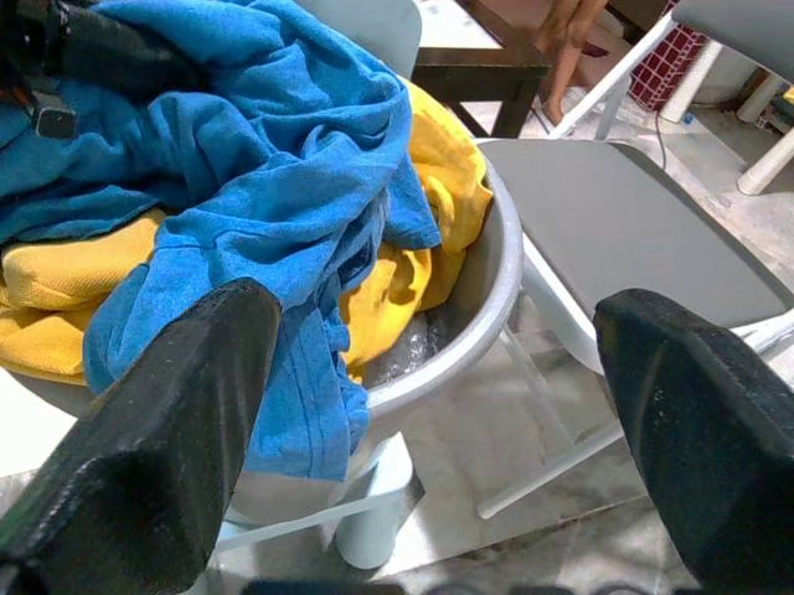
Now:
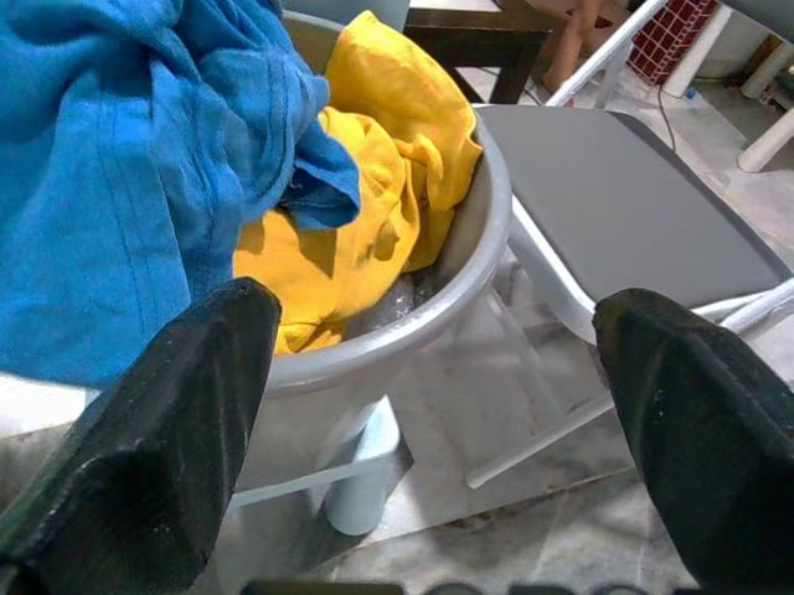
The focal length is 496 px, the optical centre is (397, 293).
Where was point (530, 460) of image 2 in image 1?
[541, 489]
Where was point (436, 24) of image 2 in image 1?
[439, 62]
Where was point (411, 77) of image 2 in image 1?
[421, 123]
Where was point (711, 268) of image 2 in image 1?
[716, 296]
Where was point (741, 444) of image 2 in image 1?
on the gripper
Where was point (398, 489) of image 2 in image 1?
[410, 521]
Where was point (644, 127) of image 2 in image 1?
[644, 156]
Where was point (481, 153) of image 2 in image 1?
[492, 197]
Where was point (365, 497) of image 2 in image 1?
[377, 530]
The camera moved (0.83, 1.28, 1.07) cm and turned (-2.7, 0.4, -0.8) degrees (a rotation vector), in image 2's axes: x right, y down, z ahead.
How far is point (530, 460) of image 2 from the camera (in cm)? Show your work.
Same point in image 1: (541, 489)
Lens distortion: small
Without the rotation = (541, 489) rotated by (2.7, -0.4, 0.8) degrees = (532, 464)
Parallax in y = 464 − 460 = 4 px, too small to triangulate
Estimated depth ≈ 88.6 cm
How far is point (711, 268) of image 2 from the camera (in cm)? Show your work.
Same point in image 1: (716, 296)
Lens distortion: small
Without the rotation = (716, 296) rotated by (2.7, -0.4, 0.8) degrees = (711, 277)
Parallax in y = 277 − 268 = 9 px, too small to triangulate
Estimated depth ≈ 62.1 cm
